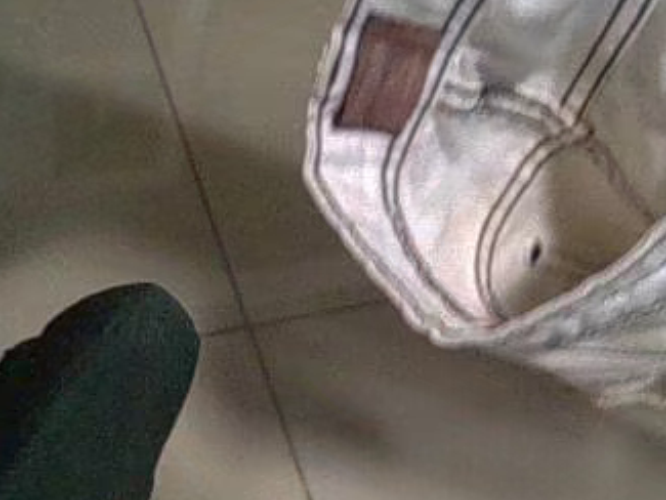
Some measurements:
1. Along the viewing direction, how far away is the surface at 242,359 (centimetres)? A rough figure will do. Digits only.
94
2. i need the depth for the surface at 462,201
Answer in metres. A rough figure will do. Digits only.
0.28
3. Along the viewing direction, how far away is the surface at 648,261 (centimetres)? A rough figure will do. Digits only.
22
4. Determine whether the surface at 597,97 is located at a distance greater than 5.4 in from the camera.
Yes.
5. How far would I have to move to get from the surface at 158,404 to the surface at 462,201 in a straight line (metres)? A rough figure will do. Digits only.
0.20
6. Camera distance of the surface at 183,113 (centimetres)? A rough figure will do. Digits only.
113
